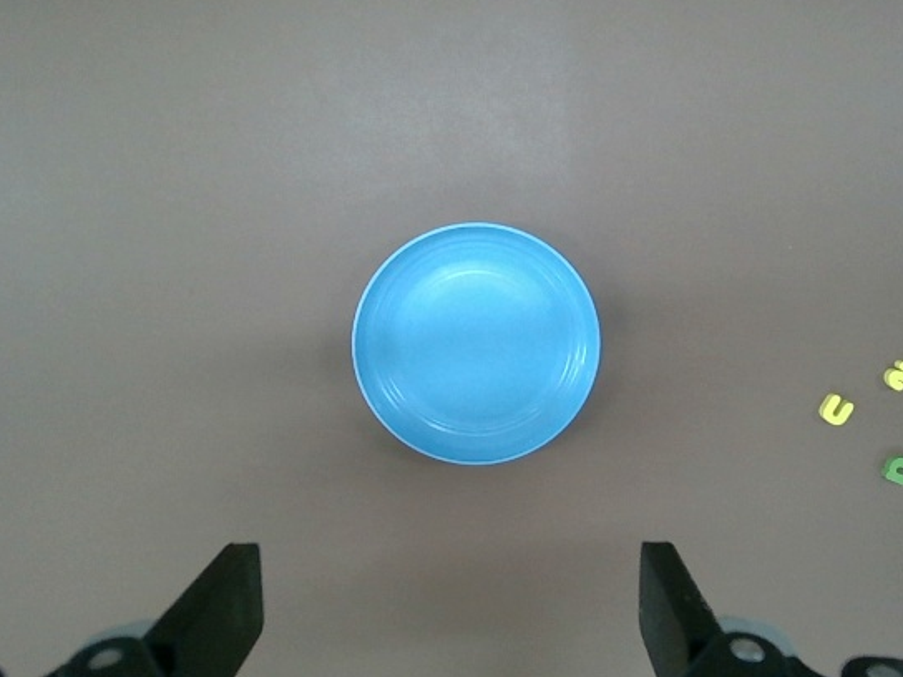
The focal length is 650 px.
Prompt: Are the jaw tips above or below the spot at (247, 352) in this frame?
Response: The jaw tips appear below the spot at (247, 352) in the frame.

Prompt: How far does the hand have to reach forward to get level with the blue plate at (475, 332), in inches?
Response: 14.5 inches or so.

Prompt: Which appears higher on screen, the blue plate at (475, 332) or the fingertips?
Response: In the picture, the blue plate at (475, 332) appears higher than the fingertips.

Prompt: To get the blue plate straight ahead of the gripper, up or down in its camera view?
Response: I'd say up.

